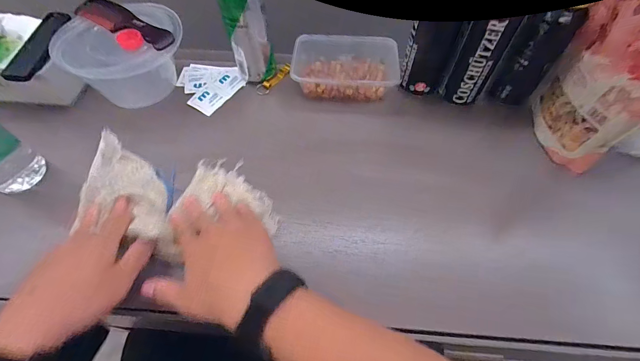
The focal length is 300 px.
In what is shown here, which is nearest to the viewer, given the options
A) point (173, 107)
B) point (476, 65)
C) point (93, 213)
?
point (93, 213)

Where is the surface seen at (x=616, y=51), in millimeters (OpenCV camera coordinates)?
(341, -149, 350)

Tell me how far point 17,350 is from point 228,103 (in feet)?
1.264

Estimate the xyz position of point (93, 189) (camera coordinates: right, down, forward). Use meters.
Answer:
(-0.294, 0.011, 0.395)

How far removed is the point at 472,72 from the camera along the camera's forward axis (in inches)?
17.08

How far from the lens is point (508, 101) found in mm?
479

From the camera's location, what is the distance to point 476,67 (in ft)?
1.398

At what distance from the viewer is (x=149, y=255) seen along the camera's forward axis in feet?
1.096

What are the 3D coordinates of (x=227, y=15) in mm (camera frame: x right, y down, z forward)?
(-133, -238, 438)

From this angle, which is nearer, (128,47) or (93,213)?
(93,213)

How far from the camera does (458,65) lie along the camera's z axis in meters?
0.446

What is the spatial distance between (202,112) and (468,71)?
41.0cm

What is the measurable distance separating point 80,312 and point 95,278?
1.23 inches

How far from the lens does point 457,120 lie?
1.645ft

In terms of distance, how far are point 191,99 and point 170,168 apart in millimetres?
140

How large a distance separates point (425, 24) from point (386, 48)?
0.308 ft

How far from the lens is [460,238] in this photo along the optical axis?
1.696 feet

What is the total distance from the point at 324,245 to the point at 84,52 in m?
0.437

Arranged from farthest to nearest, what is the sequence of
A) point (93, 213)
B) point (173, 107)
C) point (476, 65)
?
point (173, 107), point (476, 65), point (93, 213)

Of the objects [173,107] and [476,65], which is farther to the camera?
[173,107]

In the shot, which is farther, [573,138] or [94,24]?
[94,24]

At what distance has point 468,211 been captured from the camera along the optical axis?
0.512m

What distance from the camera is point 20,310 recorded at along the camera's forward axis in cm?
25.0
